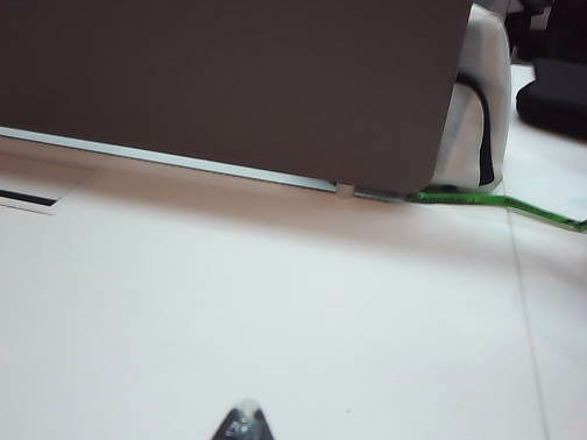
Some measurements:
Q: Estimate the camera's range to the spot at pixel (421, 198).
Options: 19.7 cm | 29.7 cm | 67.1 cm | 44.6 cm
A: 67.1 cm
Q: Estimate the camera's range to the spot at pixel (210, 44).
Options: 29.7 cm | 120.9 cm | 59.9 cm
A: 59.9 cm
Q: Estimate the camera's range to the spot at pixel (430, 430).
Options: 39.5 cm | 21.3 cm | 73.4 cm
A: 39.5 cm
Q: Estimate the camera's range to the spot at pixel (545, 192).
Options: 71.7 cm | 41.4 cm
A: 71.7 cm
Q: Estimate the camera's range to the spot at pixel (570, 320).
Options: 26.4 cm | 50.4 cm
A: 50.4 cm
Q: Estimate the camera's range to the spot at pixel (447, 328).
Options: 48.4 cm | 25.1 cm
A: 48.4 cm
